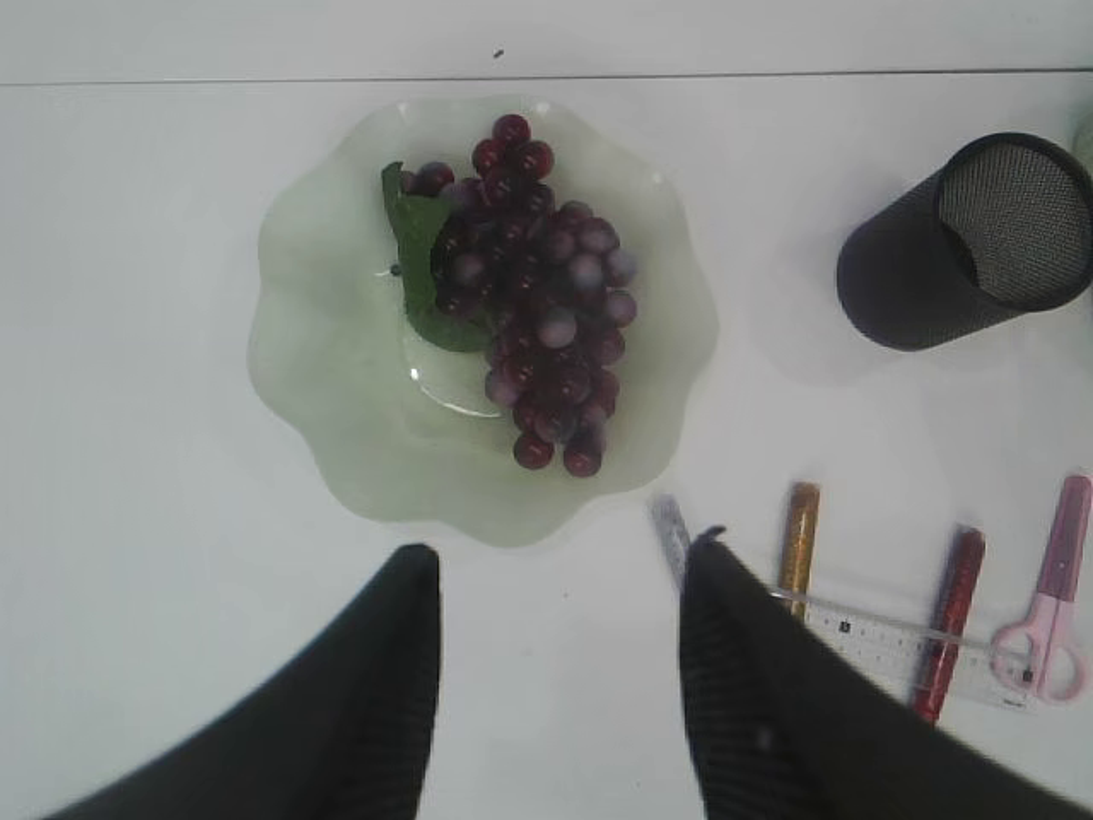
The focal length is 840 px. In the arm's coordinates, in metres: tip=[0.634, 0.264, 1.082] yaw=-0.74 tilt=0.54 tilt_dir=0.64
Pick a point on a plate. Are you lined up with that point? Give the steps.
Plate: pixel (397, 422)
Going straight down, the gripper lands at: (487, 547)
Gap right in the image ≈ -0.045 m
Gap up in the image ≈ 0.060 m
Image right, in the arm's axes = (cos(yaw), sin(yaw)) = (cos(-0.74), sin(-0.74)) = (0.738, -0.674)
Image up, in the arm's axes = (-sin(yaw), cos(yaw)) = (0.674, 0.738)
Move = gap right × image right + gap up × image up = -0.045 × (0.738, -0.674) + 0.060 × (0.674, 0.738) = (0.007, 0.075) m
New position = tip + move = (0.634, 0.264) + (0.007, 0.075) = (0.641, 0.339) m
Distance to move = √(0.007² + 0.075²) = 0.075 m
Lined up (within 0.02 m)? 0.075 ≥ 0.02, so no
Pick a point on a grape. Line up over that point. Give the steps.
Grape: pixel (620, 308)
Going straight down, the gripper lands at: (487, 547)
Gap right in the image ≈ 0.059 m
Gap up in the image ≈ 0.110 m
Image right, in the arm's axes = (cos(yaw), sin(yaw)) = (cos(-0.74), sin(-0.74)) = (0.738, -0.674)
Image up, in the arm's axes = (-sin(yaw), cos(yaw)) = (0.674, 0.738)
Move = gap right × image right + gap up × image up = 0.059 × (0.738, -0.674) + 0.110 × (0.674, 0.738) = (0.118, 0.041) m
New position = tip + move = (0.634, 0.264) + (0.118, 0.041) = (0.752, 0.305) m
Distance to move = √(0.118² + 0.041²) = 0.125 m
Lined up before moving (within 0.02 m)? 0.125 ≥ 0.02, so no
